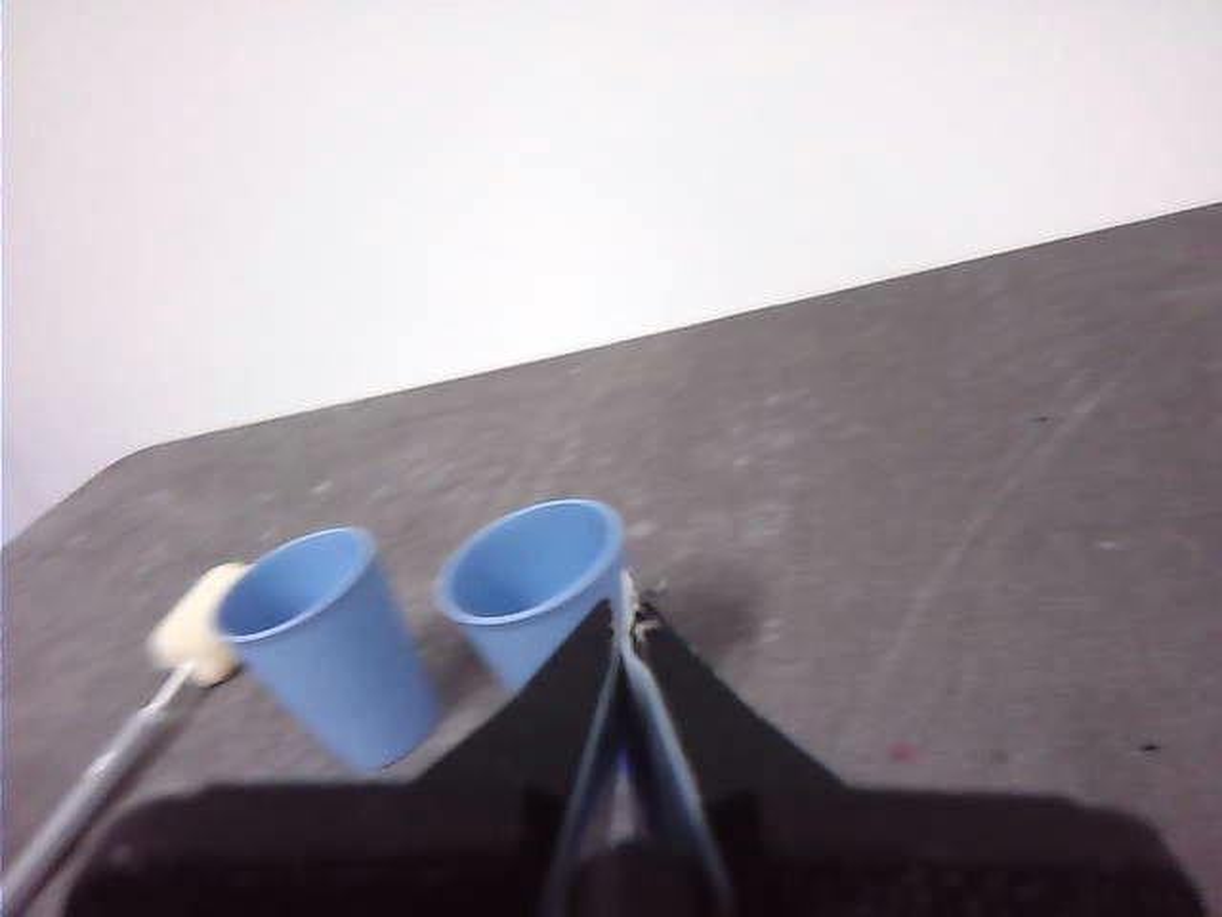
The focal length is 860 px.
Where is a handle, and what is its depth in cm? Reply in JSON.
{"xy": [146, 725], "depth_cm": 51.9}
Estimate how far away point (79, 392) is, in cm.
102.0
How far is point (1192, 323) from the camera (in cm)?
53.8
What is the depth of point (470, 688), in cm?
47.8
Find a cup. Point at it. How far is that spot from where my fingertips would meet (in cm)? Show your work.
Where the fingertips would meet: pixel (625, 621), depth ≈ 13.4 cm
Cup: pixel (312, 619), depth ≈ 38.9 cm
Forward = object depth − fingertip depth = 38.9 − 13.4 = 25.5 cm
Right of the fingertips ≈ -14.1 cm
Down from the fingertips ≈ 4.8 cm
Distance = √(forward² + right² + down²) = √(25.5² + (-14.1)² + 4.8²) = 29.5 cm
